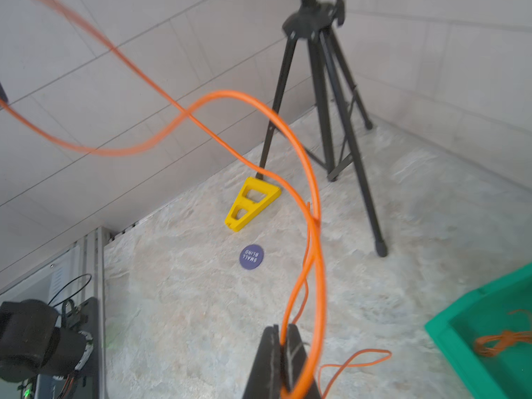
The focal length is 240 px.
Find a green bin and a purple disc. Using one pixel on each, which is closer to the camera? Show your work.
Green bin: pixel (530, 366), depth: about 26.3 cm
Purple disc: pixel (252, 253), depth: about 46.0 cm
Depths: 26.3 < 46.0
Closer: green bin
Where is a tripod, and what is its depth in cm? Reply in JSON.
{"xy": [308, 24], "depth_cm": 27.7}
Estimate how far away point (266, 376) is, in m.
0.07
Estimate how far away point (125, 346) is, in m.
0.43
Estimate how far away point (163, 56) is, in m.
0.53
